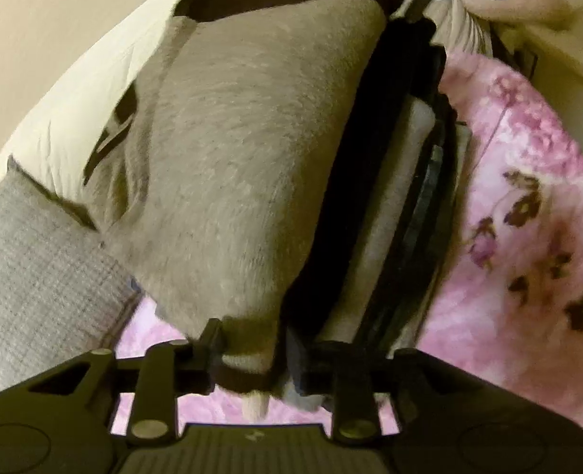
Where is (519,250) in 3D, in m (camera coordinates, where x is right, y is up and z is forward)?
(0.241, -0.012, 0.321)

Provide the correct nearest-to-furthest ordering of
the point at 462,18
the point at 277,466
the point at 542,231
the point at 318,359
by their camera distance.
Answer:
the point at 277,466 → the point at 318,359 → the point at 542,231 → the point at 462,18

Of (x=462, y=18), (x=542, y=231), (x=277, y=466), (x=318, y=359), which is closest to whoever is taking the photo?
(x=277, y=466)

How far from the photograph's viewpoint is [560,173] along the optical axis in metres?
0.315

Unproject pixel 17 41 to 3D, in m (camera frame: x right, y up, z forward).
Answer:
(-0.490, 0.372, 0.436)

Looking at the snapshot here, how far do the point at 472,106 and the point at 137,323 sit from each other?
2.016ft

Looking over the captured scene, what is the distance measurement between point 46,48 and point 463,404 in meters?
0.731

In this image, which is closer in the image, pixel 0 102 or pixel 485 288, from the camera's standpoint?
pixel 485 288

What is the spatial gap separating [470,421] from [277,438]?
0.040m

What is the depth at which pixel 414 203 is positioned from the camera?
26.1 cm

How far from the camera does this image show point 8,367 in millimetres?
441

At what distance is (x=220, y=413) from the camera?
16.96 inches

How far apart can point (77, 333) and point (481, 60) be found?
0.760m

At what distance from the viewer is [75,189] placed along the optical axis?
568 mm

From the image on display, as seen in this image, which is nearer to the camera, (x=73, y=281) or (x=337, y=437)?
(x=337, y=437)

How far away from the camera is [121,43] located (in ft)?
1.489

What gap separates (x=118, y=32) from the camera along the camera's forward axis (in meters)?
0.463

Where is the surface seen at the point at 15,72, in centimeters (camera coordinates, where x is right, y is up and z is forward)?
(-51.6, 32.6, 47.7)

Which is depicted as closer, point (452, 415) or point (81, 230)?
point (452, 415)

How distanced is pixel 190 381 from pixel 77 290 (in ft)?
1.712

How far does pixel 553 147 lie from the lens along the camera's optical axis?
12.93 inches

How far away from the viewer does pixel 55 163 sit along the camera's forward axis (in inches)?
21.34

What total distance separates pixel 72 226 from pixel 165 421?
60.8 centimetres
